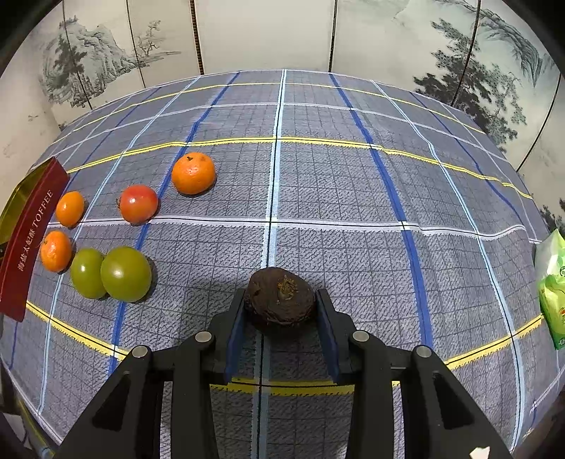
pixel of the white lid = not in frame
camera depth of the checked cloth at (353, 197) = 17.1 cm
